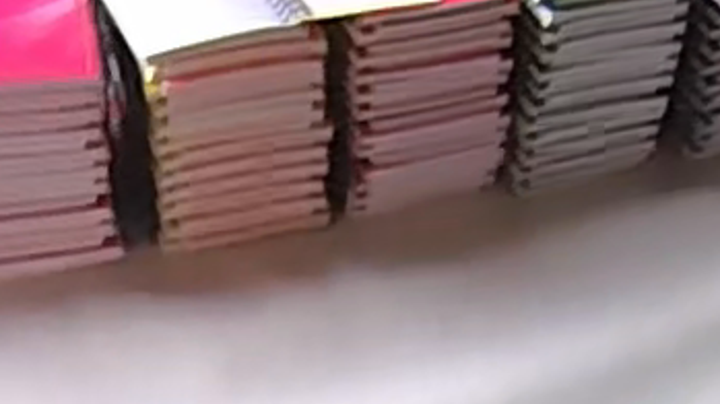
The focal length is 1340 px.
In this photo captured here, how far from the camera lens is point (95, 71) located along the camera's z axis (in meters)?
0.636

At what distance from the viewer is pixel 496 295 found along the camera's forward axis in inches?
28.21

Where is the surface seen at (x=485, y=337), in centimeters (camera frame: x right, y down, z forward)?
(6.5, 7.0, 69.9)

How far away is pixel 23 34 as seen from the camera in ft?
2.100

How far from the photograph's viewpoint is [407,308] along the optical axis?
70.5 centimetres

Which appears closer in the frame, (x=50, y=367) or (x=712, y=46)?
(x=50, y=367)

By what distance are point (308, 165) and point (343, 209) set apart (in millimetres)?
40

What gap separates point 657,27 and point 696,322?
160mm

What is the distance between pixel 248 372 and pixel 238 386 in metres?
0.011

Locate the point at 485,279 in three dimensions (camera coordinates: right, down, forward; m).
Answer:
(0.068, 0.042, 0.724)

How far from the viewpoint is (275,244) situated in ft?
2.393

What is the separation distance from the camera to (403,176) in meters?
0.739

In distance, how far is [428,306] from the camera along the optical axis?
2.321 ft

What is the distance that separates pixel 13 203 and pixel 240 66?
5.08 inches

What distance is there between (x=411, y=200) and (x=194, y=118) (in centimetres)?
14.4

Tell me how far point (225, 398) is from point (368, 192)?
14.6cm

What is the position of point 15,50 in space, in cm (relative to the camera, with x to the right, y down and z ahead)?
(-16.2, -7.1, 63.4)

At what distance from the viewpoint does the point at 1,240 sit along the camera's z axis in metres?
0.668

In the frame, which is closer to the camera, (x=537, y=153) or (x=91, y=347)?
(x=91, y=347)

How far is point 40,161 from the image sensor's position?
650 millimetres
